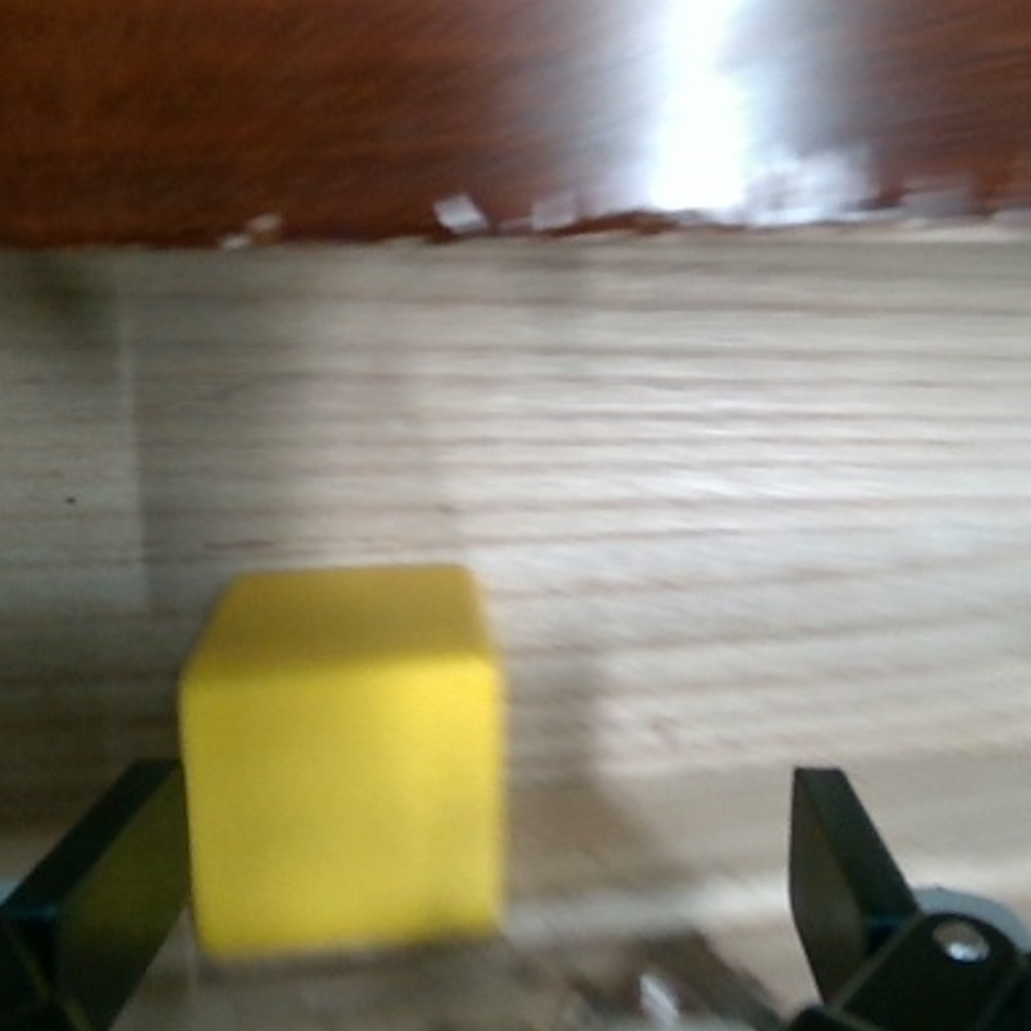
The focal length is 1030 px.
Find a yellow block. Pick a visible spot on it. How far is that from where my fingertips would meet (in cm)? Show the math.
Where the fingertips would meet: at (499, 793), depth ≈ 16.4 cm
Yellow block: at (338, 686), depth ≈ 15.3 cm
Ahead = object depth - fingertip depth = 15.3 - 16.4 = -1.1 cm
Right of the fingertips ≈ -2.3 cm
Down from the fingertips ≈ -2.0 cm
Straight-line distance = √(ahead² + right² + down²) = √((-1.1)² + (-2.3)² + (-2.0)²) = 3.2 cm
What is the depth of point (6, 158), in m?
0.106
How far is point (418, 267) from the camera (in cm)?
19.8
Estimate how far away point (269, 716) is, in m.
0.152
